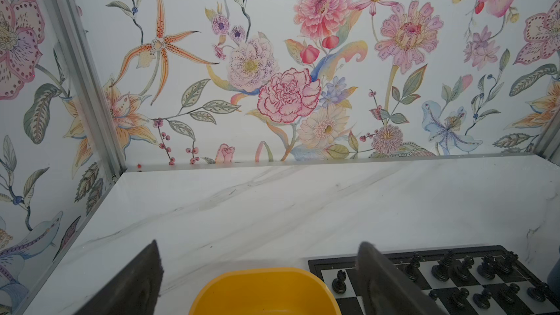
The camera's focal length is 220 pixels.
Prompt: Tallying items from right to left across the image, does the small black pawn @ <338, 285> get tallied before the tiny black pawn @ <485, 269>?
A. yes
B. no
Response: B

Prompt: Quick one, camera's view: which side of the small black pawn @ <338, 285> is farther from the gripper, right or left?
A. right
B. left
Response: A

